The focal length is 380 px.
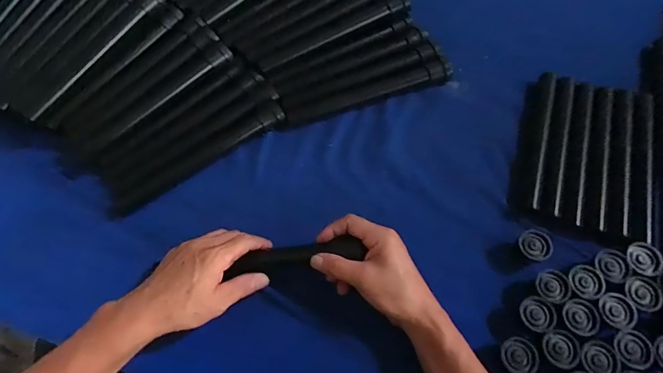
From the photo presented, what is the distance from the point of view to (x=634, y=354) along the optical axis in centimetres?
36.7

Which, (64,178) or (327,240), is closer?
(327,240)

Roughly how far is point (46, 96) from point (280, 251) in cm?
38.7

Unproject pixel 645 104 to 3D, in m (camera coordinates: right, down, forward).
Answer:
(0.407, -0.107, 0.488)

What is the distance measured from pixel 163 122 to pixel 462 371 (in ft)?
1.542

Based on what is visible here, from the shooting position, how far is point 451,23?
0.613m

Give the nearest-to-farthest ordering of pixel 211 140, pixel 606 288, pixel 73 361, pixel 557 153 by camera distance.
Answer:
pixel 73 361 < pixel 606 288 < pixel 557 153 < pixel 211 140

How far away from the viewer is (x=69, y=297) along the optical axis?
0.481 m

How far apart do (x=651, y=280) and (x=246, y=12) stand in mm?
611

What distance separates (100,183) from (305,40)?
0.351 m

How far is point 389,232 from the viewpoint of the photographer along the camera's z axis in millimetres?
388

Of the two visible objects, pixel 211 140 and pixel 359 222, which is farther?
pixel 211 140

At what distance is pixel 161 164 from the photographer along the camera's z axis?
511mm

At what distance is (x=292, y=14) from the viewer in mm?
575

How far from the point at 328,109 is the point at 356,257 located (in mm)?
236

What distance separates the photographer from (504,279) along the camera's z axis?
0.420m

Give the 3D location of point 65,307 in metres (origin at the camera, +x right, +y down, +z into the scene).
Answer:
(-0.338, 0.154, 0.477)

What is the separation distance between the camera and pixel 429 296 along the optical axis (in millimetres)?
370

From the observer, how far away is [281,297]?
0.481 metres

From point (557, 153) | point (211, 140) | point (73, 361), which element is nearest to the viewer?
point (73, 361)

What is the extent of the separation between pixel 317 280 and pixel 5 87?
504 millimetres

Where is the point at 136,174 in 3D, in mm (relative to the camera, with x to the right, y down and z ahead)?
(-262, -16, 505)

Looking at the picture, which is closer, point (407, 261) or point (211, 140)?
point (407, 261)
